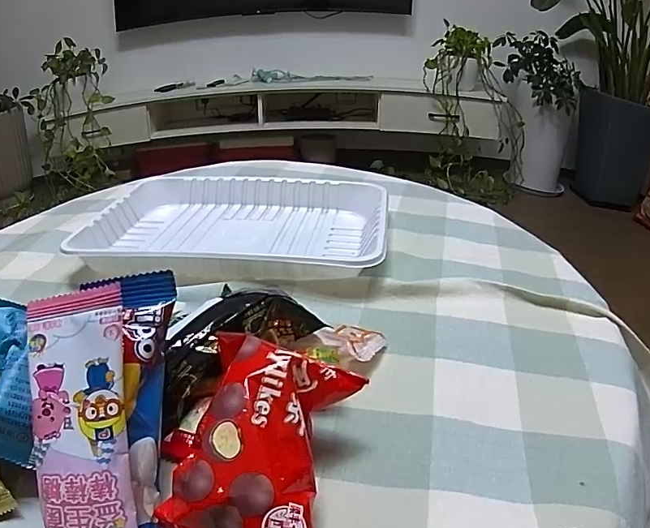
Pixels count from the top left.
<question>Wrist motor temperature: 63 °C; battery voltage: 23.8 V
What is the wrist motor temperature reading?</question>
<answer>The wrist motor temperature reads 63 °C.</answer>
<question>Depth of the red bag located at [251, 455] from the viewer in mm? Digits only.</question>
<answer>184</answer>
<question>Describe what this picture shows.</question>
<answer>A round table with a checked cloth holds an empty white plastic tray and a pile of packaged snacks, with a low white cabinet and potted plants behind it.</answer>
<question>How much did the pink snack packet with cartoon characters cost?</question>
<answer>The photo doesn't show what it cost, so I can't tell.</answer>
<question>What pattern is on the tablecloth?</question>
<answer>Pale green and white checks</answer>
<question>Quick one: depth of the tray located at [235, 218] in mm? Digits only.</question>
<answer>517</answer>
